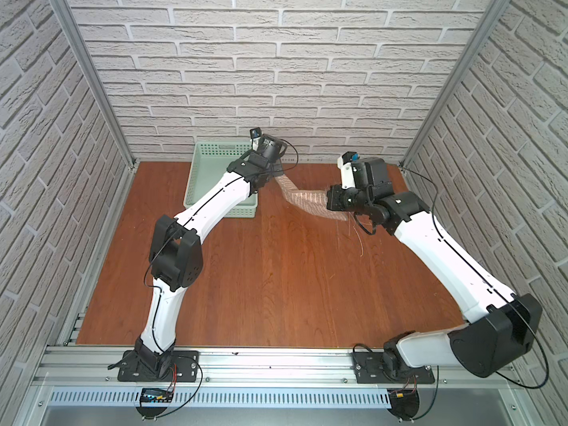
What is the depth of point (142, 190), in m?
1.14
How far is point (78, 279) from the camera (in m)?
0.92
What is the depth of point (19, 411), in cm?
69.6
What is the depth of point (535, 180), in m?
0.69
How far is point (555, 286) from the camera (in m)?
0.65
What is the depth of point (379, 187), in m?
0.59
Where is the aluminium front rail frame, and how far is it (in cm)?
(289, 377), 75.2 cm
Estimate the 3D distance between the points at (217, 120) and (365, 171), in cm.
67.4
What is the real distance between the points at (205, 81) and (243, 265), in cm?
63.2
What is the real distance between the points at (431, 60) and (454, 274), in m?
0.77
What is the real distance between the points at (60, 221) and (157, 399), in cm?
54.2
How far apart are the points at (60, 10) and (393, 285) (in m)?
1.26
